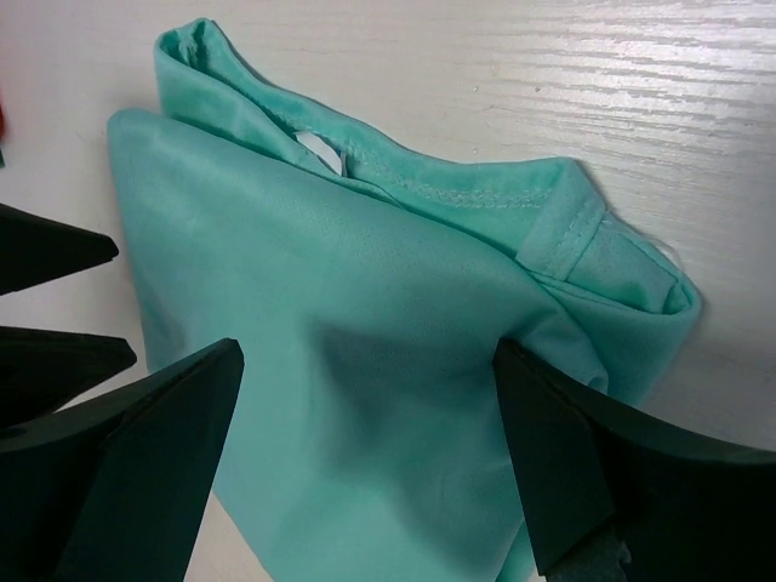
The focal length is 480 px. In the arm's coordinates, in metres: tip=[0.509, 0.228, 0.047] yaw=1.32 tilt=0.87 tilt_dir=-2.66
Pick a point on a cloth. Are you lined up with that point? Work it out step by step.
Cloth: pixel (367, 287)
Where the gripper would land, going straight down: (386, 342)
Gap right in the picture ≈ -0.007 m
Gap up in the picture ≈ 0.018 m
Picture right, in the arm's axes = (cos(yaw), sin(yaw)) = (cos(1.32), sin(1.32)) = (0.248, 0.969)
Picture up, in the arm's axes = (-sin(yaw), cos(yaw)) = (-0.969, 0.248)
Move = gap right × picture right + gap up × picture up = -0.007 × (0.248, 0.969) + 0.018 × (-0.969, 0.248) = (-0.019, -0.002) m
New position = tip + move = (0.509, 0.228) + (-0.019, -0.002) = (0.490, 0.226) m
Length of the move = √((-0.019)² + (-0.002)²) = 0.019 m
Lined up (within 0.02 m)? 0.019 < 0.02, so yes
